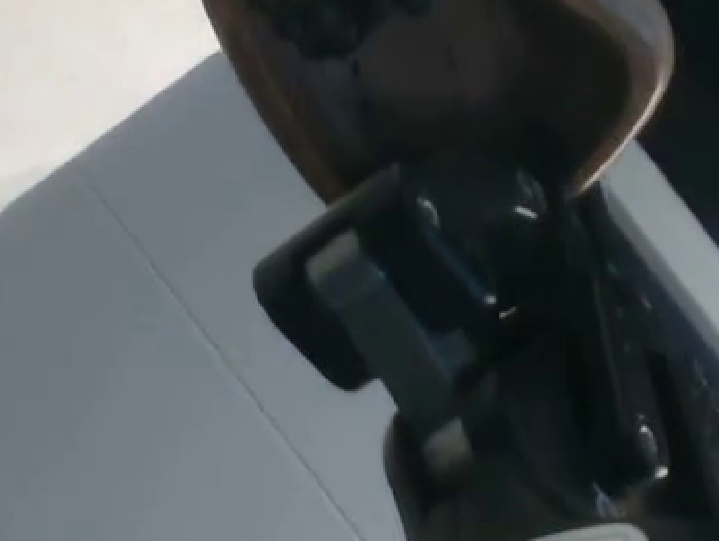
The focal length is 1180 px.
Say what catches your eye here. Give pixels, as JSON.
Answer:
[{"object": "cup", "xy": [424, 34]}]

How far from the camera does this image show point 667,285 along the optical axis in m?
1.563

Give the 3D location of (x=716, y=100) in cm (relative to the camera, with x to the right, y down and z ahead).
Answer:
(68.5, -32.5, 230.0)

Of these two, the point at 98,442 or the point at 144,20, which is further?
the point at 98,442

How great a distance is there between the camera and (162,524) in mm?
1299

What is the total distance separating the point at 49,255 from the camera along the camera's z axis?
129.3 cm

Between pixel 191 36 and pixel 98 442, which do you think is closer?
pixel 191 36

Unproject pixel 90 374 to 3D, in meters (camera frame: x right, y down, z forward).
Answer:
(-0.294, 0.114, 1.293)

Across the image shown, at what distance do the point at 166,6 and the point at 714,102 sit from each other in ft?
6.038

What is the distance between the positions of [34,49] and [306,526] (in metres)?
0.844

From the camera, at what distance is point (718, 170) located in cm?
229.6

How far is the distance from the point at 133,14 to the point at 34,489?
2.599 feet

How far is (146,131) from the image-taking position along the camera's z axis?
1298 millimetres

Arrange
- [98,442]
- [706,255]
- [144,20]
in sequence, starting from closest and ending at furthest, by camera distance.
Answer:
[144,20] → [98,442] → [706,255]

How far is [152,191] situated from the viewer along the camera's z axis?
1.301m

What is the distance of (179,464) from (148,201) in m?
0.291

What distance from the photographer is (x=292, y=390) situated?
1.312 m

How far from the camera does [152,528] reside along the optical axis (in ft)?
4.257
